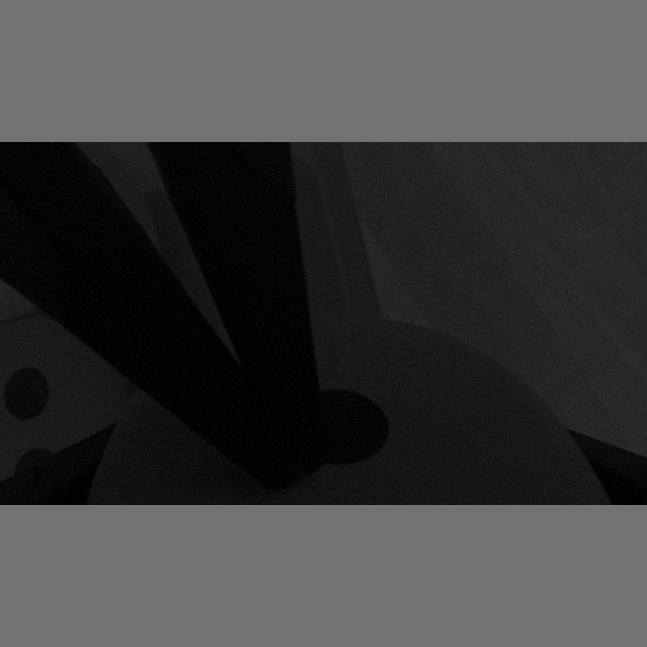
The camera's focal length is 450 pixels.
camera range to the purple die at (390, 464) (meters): 0.077
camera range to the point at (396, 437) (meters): 0.081
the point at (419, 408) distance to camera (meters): 0.085
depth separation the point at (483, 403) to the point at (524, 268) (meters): 0.134
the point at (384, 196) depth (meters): 0.230
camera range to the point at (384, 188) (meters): 0.230
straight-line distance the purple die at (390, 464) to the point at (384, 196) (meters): 0.177
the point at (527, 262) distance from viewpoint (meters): 0.220
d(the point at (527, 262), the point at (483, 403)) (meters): 0.156
